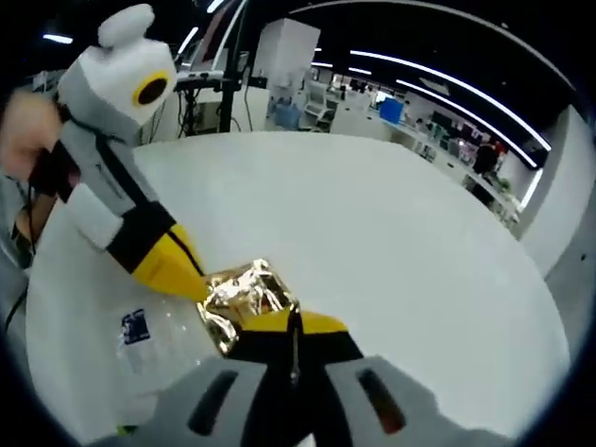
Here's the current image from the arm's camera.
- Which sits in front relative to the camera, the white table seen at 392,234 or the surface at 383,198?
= white table seen at 392,234
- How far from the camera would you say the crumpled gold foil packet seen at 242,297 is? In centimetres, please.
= 12.3
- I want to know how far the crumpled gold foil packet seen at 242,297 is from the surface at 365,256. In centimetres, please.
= 11.7
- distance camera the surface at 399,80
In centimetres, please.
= 372.6
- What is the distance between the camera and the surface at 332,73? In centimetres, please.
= 400.8
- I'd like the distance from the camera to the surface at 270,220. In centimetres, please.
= 19.0
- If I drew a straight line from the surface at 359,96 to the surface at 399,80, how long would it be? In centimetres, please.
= 303.2
